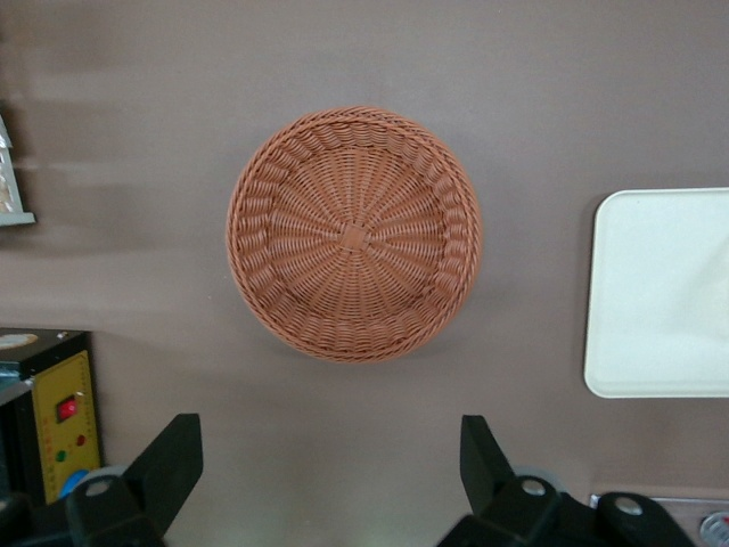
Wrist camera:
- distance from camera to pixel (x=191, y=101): 21.2 in
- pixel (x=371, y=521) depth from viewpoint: 25.0 in
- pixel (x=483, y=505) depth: 4.6 in
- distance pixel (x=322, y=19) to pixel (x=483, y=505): 21.4 in
